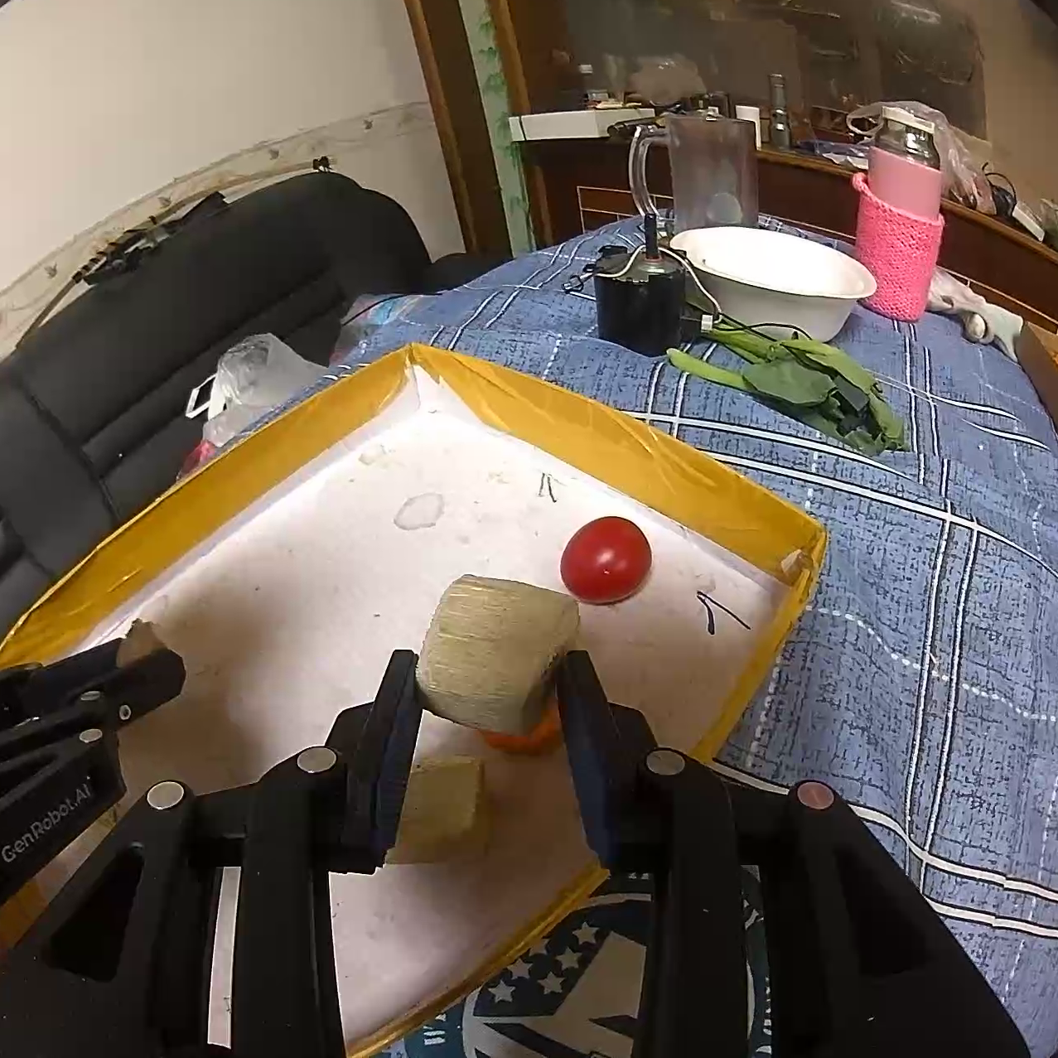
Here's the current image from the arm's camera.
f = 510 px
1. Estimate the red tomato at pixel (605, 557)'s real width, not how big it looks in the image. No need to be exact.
Just about 3cm.
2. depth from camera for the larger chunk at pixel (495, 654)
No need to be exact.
About 10cm.
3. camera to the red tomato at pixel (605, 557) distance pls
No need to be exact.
The red tomato at pixel (605, 557) sits about 17cm away.
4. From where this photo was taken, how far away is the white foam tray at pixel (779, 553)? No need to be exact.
Looks like 16cm.
